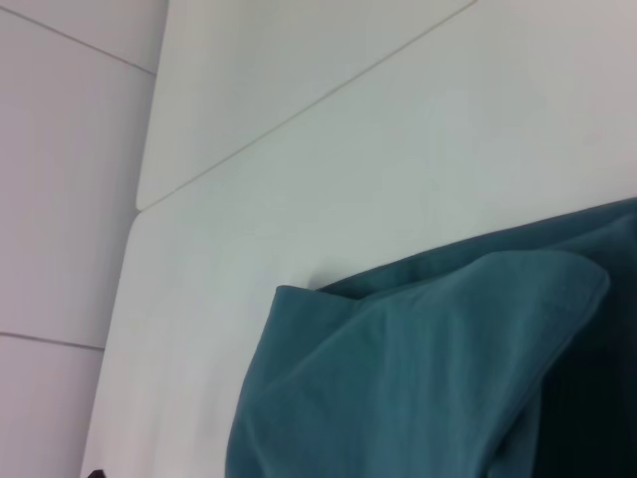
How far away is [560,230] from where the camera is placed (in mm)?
272

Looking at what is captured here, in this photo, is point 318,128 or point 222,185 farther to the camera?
point 222,185

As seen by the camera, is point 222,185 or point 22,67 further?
point 22,67

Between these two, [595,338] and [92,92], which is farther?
[92,92]

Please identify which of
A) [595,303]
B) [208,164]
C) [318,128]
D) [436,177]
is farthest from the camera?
[208,164]

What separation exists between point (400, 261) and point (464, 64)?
0.395 feet

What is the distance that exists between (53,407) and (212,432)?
0.383m

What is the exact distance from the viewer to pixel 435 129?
0.357 meters

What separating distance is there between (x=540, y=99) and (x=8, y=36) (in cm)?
73.2

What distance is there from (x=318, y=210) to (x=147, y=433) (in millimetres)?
308

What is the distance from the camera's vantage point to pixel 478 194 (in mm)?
317

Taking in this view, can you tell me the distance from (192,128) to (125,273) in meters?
0.207

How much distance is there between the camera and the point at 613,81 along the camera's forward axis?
0.270 m

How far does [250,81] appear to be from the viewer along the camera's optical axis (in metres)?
0.600

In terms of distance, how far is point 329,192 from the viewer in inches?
17.01

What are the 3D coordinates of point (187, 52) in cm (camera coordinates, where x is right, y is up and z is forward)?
(-17.7, 24.6, 78.7)

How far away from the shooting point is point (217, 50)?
0.698 metres

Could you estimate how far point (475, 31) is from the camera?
352 millimetres

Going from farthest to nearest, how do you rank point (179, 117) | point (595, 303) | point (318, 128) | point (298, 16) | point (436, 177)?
point (179, 117)
point (298, 16)
point (318, 128)
point (436, 177)
point (595, 303)

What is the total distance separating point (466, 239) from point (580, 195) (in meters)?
0.063

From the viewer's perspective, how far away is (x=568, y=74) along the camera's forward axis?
29.1 cm

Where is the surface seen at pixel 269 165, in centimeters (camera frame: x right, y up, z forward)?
(-4.8, 6.6, 52.1)

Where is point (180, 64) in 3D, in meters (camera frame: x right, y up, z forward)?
(-0.189, 0.234, 0.798)
